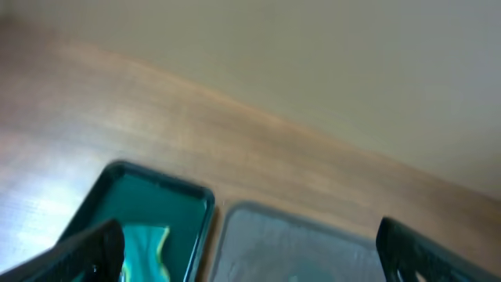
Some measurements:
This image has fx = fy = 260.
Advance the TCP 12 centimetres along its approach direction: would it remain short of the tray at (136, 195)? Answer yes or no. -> yes
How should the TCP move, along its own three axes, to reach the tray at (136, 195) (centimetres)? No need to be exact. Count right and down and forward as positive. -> -19, 20, 27
